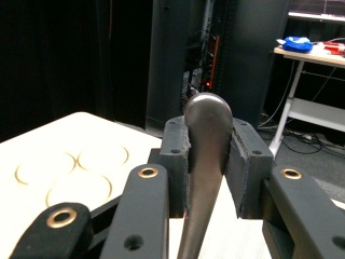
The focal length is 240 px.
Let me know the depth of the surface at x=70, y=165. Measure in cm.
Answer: around 29 cm
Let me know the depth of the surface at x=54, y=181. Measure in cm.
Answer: around 26 cm
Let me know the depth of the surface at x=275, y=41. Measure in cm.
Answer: around 131 cm
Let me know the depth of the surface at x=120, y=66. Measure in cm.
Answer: around 146 cm
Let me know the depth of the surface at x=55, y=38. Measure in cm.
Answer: around 127 cm
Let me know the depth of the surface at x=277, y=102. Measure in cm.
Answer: around 185 cm
